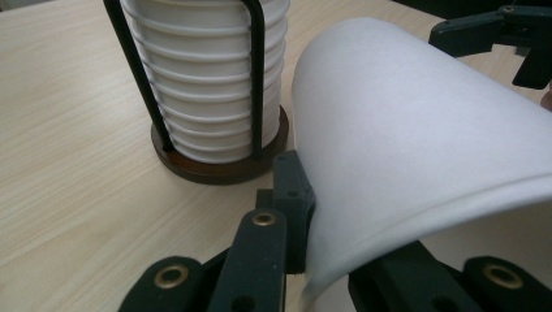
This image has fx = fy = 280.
Which is at less depth: the point at (x=384, y=245) or the point at (x=95, y=220)? -> the point at (x=384, y=245)
Which is the closer of the two, the point at (x=116, y=50) or the point at (x=349, y=92)? -> the point at (x=349, y=92)
What distance is there between the point at (x=95, y=220) and the point at (x=116, y=50), in inches? -> 8.4in
Tell me the distance from the viewpoint to the point at (x=263, y=217). Answer in inches. -> 2.8in
Depth to the point at (x=158, y=187), please. Answer in inches. -> 7.7in
distance from camera to the point at (x=96, y=77), in inches? -> 10.8in
If you stretched a string from the point at (x=96, y=77) straight to the point at (x=263, y=217), how long would it be, in inches? -> 11.0in
